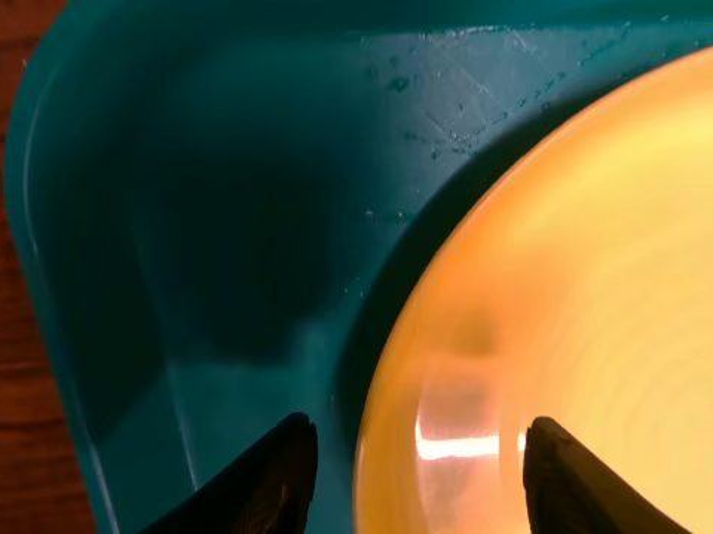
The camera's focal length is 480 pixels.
Question: Estimate the left/right move needed to align the gripper with the yellow plate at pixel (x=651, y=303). In centimetres, please.
Answer: 5.7 cm to the right.

Question: In the wrist camera image, does the gripper need to move up or down to point straight at the yellow plate?
Answer: Up.

